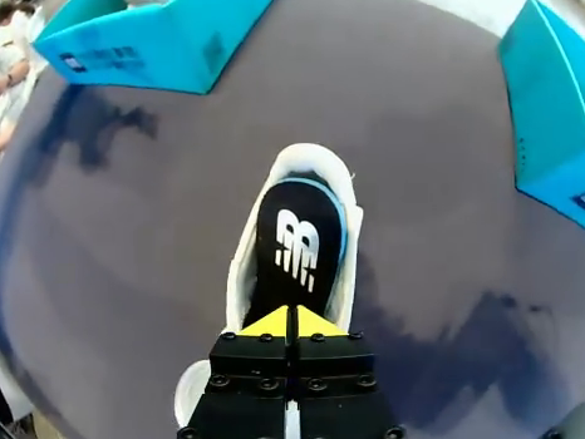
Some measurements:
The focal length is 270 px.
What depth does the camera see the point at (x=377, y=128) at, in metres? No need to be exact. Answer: 0.27 m.
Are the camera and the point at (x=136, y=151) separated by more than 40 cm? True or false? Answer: False.
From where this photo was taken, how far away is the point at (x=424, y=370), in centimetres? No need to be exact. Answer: 22 cm.
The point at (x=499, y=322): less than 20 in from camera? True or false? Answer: True.
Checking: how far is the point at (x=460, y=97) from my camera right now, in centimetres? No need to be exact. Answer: 27 cm.
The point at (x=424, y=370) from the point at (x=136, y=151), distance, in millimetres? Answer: 420 mm.
